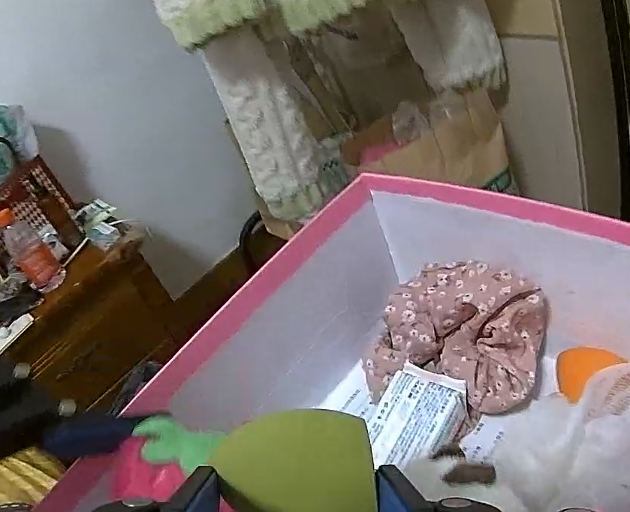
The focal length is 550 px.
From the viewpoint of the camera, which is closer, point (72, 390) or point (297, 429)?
point (297, 429)

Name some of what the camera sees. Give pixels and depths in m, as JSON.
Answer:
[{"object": "green sponge egg", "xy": [299, 477], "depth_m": 0.134}]

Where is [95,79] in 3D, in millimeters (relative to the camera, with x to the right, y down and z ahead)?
(-506, -436, 1216)

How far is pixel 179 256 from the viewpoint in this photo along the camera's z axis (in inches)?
58.61

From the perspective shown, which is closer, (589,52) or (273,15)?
(273,15)

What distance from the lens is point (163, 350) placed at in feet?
3.545

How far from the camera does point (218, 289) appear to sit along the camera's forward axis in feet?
5.149

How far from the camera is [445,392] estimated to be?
0.915 feet

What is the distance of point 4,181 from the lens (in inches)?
40.60

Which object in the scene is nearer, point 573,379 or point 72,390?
point 573,379

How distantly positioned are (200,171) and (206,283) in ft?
1.034

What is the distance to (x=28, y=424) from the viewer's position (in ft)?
0.613

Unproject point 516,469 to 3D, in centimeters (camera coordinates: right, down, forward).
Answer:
(9.2, 9.2, 22.6)

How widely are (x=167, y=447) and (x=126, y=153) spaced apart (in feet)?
4.064

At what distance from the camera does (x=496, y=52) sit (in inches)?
41.40

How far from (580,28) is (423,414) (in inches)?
39.71

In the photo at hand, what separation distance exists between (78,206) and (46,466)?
618mm

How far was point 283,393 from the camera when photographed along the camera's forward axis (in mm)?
308
